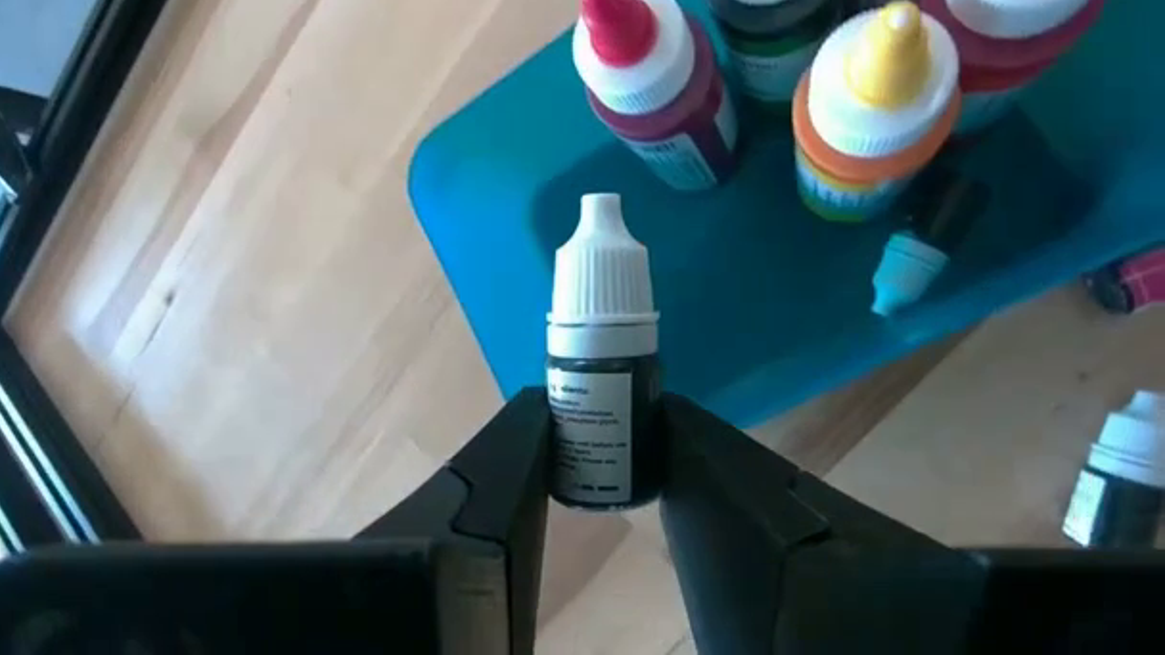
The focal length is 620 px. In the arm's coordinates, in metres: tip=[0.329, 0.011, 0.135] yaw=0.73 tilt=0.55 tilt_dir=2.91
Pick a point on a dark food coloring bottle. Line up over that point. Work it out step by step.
Dark food coloring bottle: at (602, 380)
Where the gripper would land: (613, 424)
Offset right in the image ≈ 0.003 m
Offset up in the image ≈ 0.008 m
Image right, in the arm's axes = (cos(yaw), sin(yaw)) = (cos(0.73), sin(0.73)) = (0.745, 0.667)
Image up, in the arm's axes = (-sin(yaw), cos(yaw)) = (-0.667, 0.745)
Move = offset right · image right + offset up · image up = 0.003 · (0.745, 0.667) + 0.008 · (-0.667, 0.745) = (-0.003, 0.008) m
New position = tip + move = (0.329, 0.011) + (-0.003, 0.008) = (0.326, 0.019) m
Length of the move = √((-0.003)² + 0.008²) = 0.009 m
Already lined up (within 0.02 m)? 0.009 < 0.02, so yes
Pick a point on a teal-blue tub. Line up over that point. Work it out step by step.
Teal-blue tub: at (512, 194)
Where the gripper would land: (613, 424)
Offset right in the image ≈ -0.047 m
Offset up in the image ≈ 0.064 m
Image right, in the arm's axes = (cos(yaw), sin(yaw)) = (cos(0.73), sin(0.73)) = (0.745, 0.667)
Image up, in the arm's axes = (-sin(yaw), cos(yaw)) = (-0.667, 0.745)
Move = offset right · image right + offset up · image up = -0.047 · (0.745, 0.667) + 0.064 · (-0.667, 0.745) = (-0.078, 0.016) m
New position = tip + move = (0.329, 0.011) + (-0.078, 0.016) = (0.251, 0.027) m
Length of the move = √((-0.078)² + 0.016²) = 0.080 m
Already lined up (within 0.02 m)? 0.080 ≥ 0.02, so no
